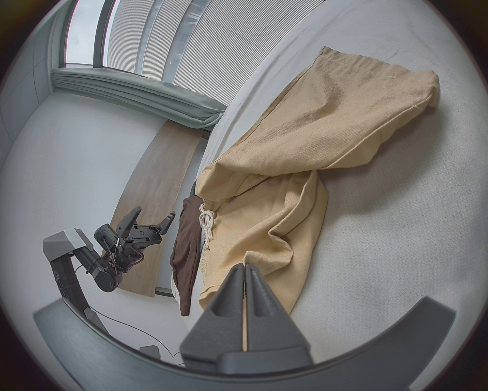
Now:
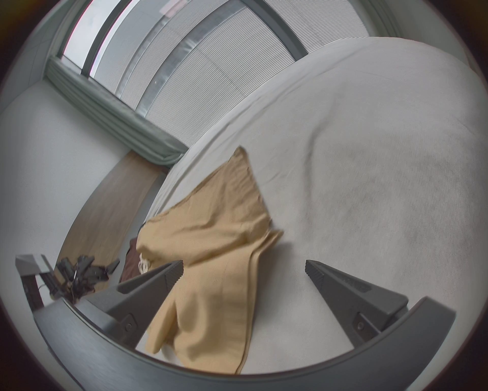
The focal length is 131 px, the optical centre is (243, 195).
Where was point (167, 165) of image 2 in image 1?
[207, 128]
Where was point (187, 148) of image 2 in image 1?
[225, 106]
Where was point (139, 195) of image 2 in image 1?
[184, 161]
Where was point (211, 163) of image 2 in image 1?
[277, 84]
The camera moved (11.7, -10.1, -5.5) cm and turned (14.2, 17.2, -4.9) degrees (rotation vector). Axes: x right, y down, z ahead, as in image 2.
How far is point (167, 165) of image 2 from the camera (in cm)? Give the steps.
Same point in image 1: (207, 128)
Lens distortion: too large to triangulate
Depth by eye ≈ 122.6 cm
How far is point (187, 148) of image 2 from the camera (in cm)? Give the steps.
Same point in image 1: (225, 106)
Lens distortion: too large to triangulate
Depth by eye ≈ 123.6 cm
